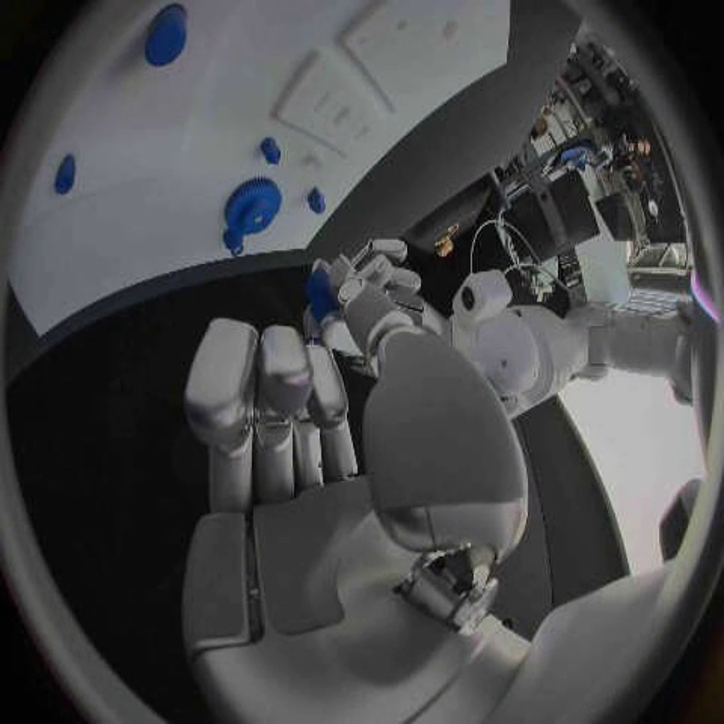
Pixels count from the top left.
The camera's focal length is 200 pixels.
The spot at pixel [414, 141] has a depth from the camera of 21cm.
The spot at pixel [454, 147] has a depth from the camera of 25cm.
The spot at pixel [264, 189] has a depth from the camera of 15cm.
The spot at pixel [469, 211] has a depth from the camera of 114cm.
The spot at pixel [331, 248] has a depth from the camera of 42cm.
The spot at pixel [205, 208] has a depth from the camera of 14cm.
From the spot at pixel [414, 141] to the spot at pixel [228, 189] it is 24cm.
